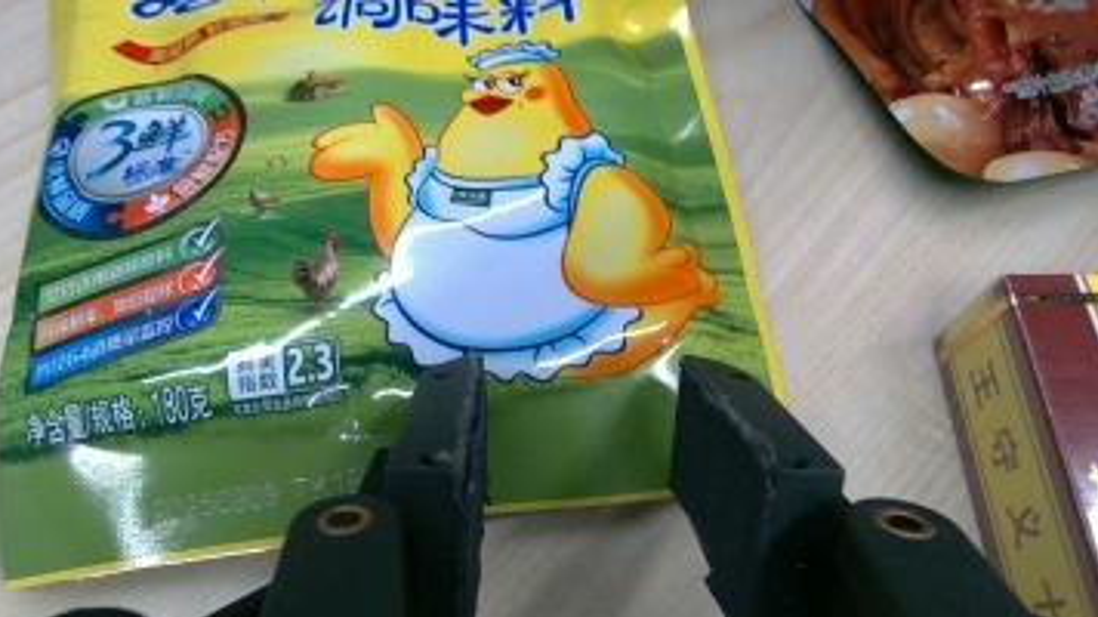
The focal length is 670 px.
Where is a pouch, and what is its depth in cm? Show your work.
Location: (380, 263)
Edge pixels: (15, 297), (736, 197)
Apparent size = √((736 - 15)² + (297 - 197)²) = 728 px
True size ≈ 12.7 cm
Depth = focal length × true size / apparent size = 670 × 12.7 / 728 = 11.7 cm
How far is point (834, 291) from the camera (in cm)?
13.3
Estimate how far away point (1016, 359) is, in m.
0.103
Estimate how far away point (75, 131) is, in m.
0.130
